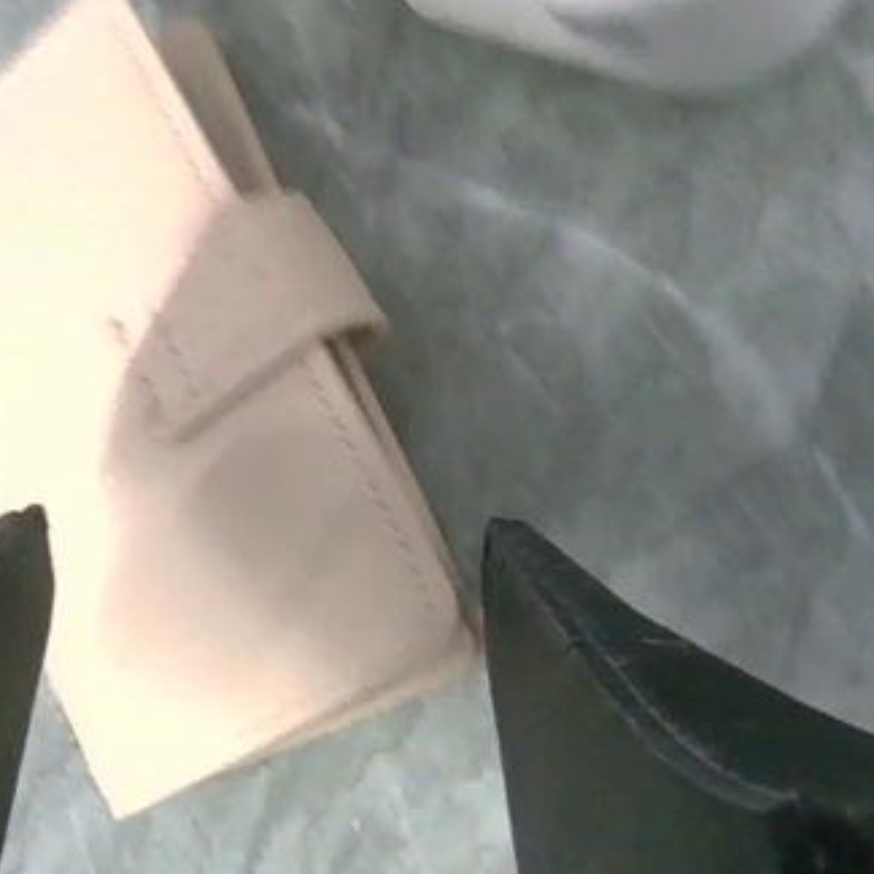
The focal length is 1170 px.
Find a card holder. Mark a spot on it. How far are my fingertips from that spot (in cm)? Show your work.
Where the fingertips would meet: at (261, 541), depth ≈ 14.9 cm
Card holder: at (60, 292), depth ≈ 17.7 cm
Ahead = object depth − fingertip depth = 17.7 − 14.9 = 2.8 cm
Right of the fingertips ≈ -3.1 cm
Down from the fingertips ≈ -3.4 cm
Straight-line distance = √(ahead² + right² + down²) = √(2.8² + (-3.1)² + (-3.4)²) = 5.4 cm
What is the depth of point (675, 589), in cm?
15.2
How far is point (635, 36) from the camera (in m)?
0.12
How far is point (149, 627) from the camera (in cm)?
17.1
